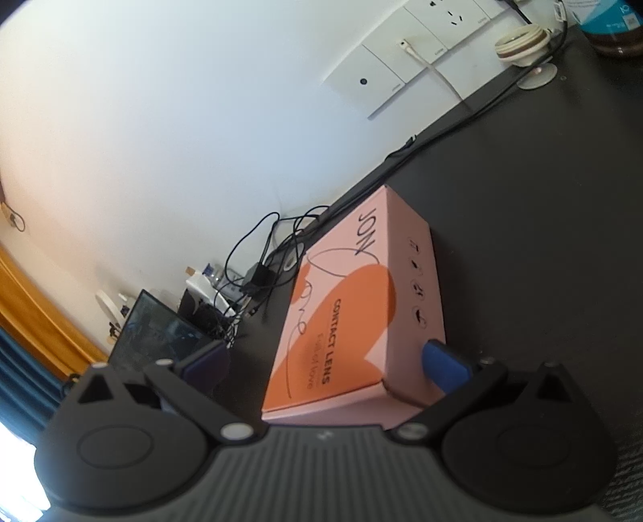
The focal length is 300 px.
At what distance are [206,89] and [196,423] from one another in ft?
1.746

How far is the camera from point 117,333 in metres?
1.059

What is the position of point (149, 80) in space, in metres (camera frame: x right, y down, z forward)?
(-0.333, -0.371, 0.407)

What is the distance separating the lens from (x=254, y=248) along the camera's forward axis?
27.45 inches

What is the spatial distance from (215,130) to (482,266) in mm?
500

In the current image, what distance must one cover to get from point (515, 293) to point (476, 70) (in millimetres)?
342

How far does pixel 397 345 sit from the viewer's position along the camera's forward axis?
0.129 m

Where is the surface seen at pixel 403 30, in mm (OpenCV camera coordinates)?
(106, -324, 285)

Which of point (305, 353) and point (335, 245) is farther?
point (335, 245)

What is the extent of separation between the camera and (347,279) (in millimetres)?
184

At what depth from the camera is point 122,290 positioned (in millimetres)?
1124

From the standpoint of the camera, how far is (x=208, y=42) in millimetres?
346

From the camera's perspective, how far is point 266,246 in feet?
2.161

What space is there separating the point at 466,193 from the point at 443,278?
8.8cm

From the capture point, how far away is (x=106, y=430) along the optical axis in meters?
0.046

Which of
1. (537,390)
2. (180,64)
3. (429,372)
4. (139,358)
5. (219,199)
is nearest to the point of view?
(537,390)

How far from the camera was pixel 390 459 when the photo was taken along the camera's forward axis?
0.047 m

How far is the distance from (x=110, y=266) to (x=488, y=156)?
127.5 centimetres

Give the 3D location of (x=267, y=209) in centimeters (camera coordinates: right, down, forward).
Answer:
(-11.5, -13.5, 59.8)

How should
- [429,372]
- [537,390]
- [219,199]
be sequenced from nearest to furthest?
1. [537,390]
2. [429,372]
3. [219,199]

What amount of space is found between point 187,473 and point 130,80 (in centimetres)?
66.8

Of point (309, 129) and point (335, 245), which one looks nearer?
point (335, 245)

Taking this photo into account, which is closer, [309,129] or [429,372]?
[429,372]
